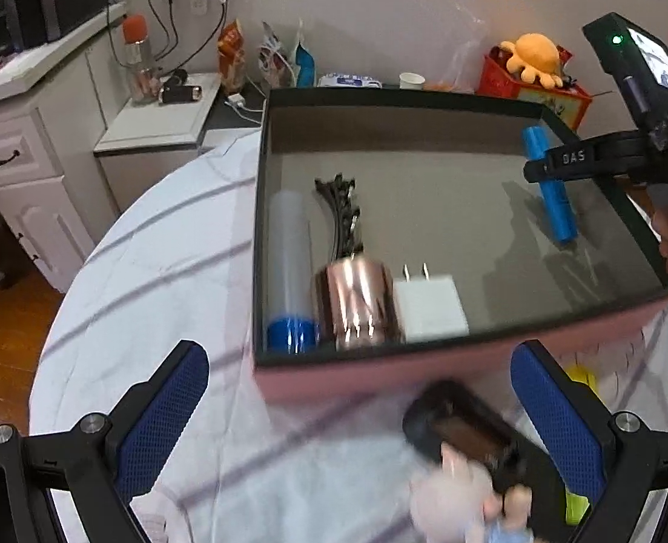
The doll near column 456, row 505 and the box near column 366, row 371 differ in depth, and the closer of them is the doll.
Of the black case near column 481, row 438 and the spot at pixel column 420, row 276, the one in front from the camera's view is the black case near column 481, row 438.
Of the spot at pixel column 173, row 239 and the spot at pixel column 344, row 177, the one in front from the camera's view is the spot at pixel column 173, row 239.
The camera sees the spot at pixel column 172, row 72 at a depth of 94.4 centimeters.
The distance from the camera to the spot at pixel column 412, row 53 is 98.4 centimeters.
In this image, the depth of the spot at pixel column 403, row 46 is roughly 96.8 centimeters.
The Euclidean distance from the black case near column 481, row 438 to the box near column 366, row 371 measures 7.6 centimeters.
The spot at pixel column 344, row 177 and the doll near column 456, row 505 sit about 24.7 centimeters from each other.
